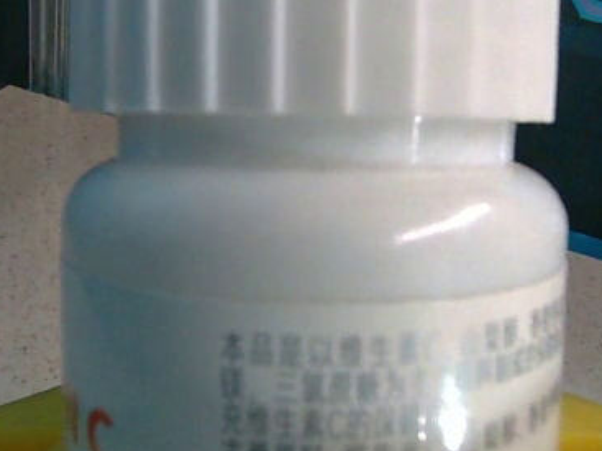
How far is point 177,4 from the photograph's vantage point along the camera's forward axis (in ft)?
0.168

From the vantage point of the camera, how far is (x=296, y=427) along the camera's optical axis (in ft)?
0.163

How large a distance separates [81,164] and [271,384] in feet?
1.854

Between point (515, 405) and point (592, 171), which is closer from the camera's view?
point (515, 405)

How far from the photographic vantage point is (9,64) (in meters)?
0.685

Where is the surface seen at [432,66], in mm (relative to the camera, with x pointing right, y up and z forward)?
(11, 13, 51)

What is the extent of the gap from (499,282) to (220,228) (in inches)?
0.91

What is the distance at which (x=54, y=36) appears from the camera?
697mm

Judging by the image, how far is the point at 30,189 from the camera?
1.720ft

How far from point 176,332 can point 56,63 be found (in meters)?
0.740

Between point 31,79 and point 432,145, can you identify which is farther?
point 31,79

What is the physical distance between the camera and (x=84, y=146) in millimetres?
606

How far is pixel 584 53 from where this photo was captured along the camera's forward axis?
0.573 meters

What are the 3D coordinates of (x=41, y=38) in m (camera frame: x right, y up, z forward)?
(-0.292, 0.210, 0.698)

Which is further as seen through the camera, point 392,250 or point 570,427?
point 570,427

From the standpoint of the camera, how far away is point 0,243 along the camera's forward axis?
1.498 feet

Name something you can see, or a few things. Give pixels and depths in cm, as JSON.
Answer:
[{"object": "white pill bottle", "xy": [314, 318], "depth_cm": 4.9}]
